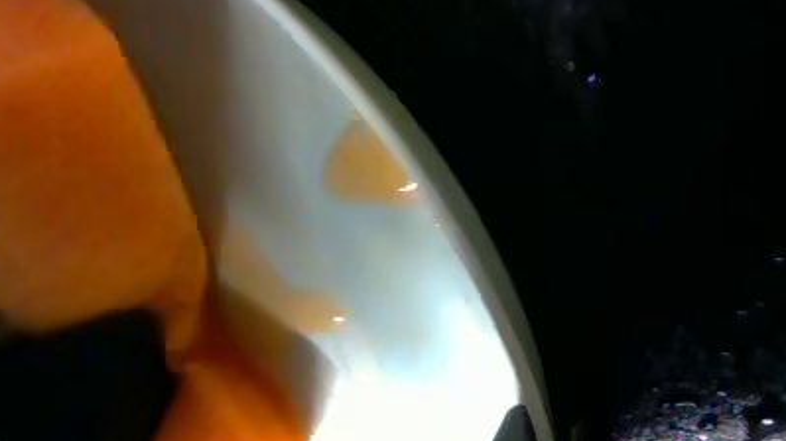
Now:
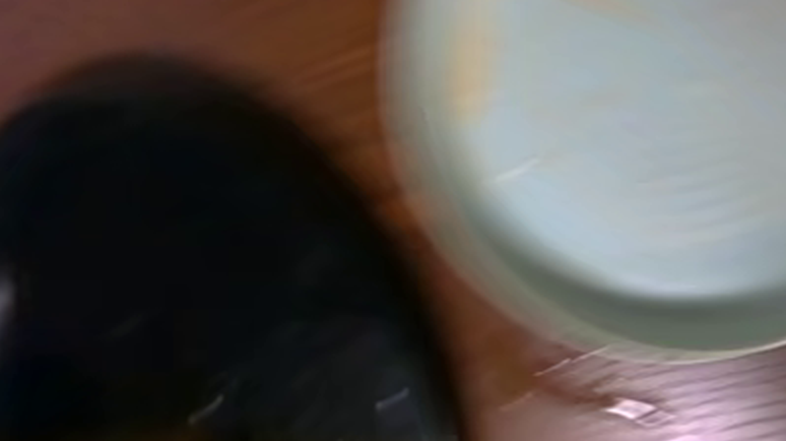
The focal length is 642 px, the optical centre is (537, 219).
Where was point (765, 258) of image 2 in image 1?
out of view
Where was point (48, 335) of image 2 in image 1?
out of view
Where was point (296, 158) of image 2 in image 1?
out of view
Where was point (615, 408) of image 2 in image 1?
out of view
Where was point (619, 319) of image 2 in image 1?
out of view
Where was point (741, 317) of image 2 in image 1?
out of view
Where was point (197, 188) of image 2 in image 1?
out of view
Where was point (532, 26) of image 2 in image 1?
out of view
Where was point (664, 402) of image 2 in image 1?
out of view
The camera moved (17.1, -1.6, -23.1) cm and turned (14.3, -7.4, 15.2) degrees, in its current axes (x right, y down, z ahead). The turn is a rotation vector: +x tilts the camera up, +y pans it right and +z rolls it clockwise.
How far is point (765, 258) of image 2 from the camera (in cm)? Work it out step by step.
In image 1: out of view, so can't triangulate
Depth by eye ≈ 22.2 cm
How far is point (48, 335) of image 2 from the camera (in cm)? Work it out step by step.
In image 1: out of view, so can't triangulate
Depth by eye ≈ 36.6 cm
